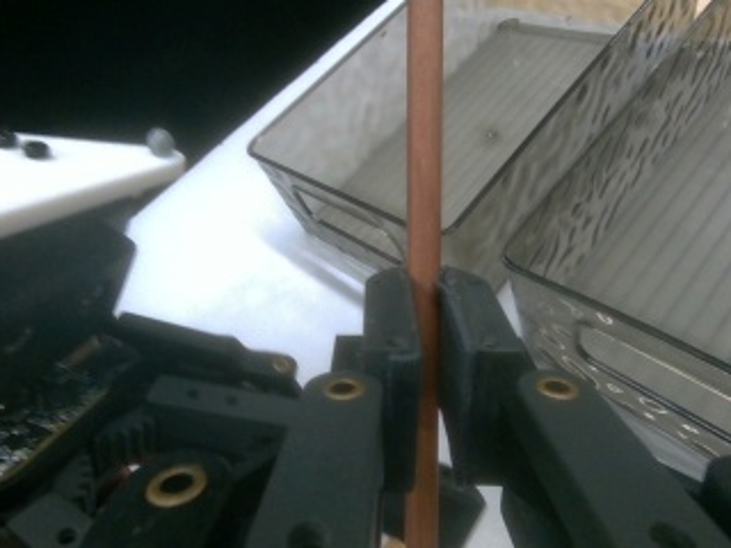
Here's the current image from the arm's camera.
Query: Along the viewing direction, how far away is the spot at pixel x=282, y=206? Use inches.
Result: Around 14.8 in.
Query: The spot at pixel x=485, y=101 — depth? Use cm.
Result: The camera is 36.8 cm from the spot at pixel x=485, y=101.
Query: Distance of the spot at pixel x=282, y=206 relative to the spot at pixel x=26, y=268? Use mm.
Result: roughly 276 mm
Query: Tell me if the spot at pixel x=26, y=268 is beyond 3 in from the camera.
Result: Yes
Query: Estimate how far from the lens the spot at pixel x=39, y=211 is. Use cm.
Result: Maybe 9.9 cm.
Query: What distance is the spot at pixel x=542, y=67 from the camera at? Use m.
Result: It's roughly 0.369 m from the lens.
